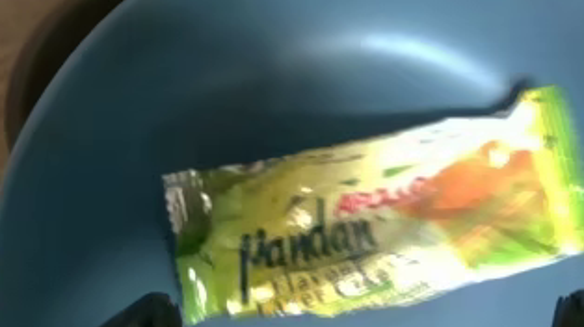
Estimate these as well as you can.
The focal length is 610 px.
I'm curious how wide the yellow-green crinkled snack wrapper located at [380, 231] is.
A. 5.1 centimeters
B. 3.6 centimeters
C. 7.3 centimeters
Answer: A.
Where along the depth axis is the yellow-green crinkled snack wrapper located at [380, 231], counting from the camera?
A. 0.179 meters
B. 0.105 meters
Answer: A.
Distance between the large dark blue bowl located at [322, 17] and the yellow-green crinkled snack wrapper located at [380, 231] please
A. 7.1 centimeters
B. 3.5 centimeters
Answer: A.
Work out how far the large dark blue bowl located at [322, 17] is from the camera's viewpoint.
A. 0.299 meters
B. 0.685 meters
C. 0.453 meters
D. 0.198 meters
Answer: D.
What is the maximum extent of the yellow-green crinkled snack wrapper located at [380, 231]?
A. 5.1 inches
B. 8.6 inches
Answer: A.
